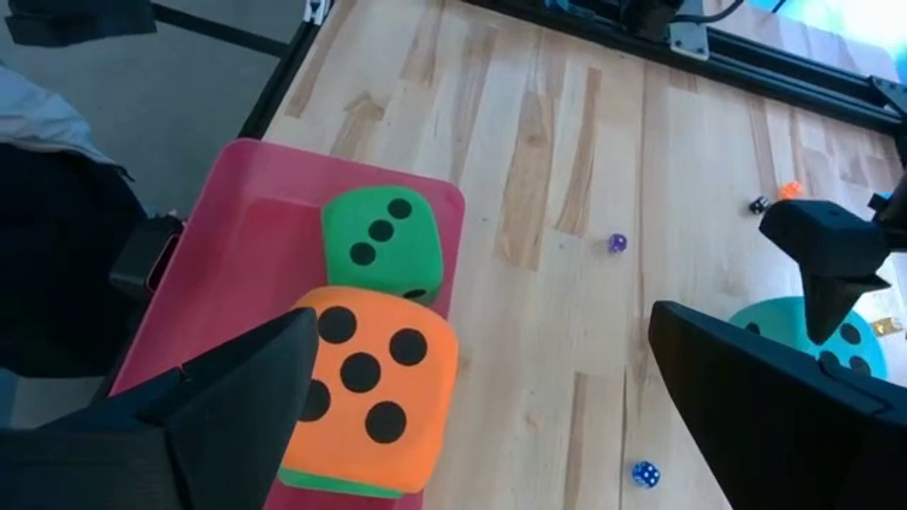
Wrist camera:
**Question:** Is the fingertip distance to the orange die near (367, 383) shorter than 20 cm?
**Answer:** yes

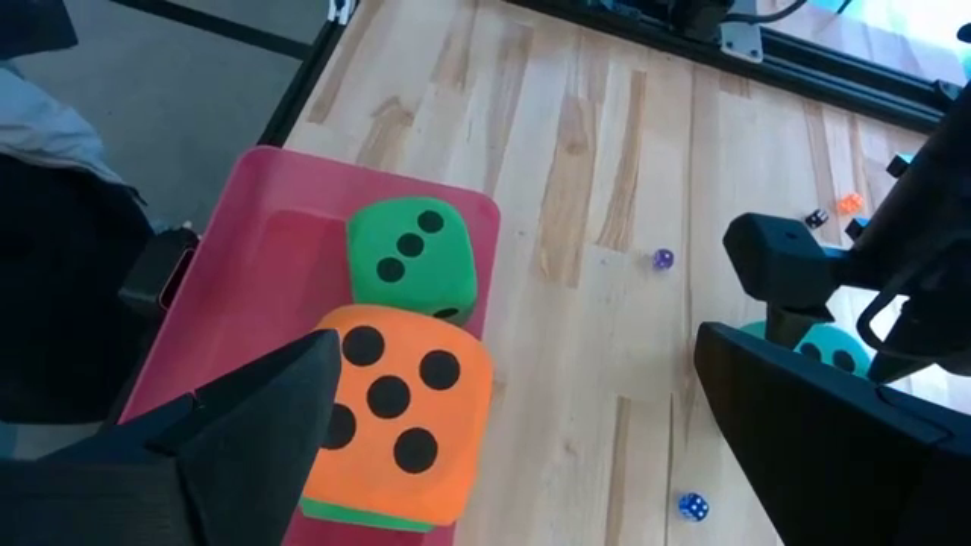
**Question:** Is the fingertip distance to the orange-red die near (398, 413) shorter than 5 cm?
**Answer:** no

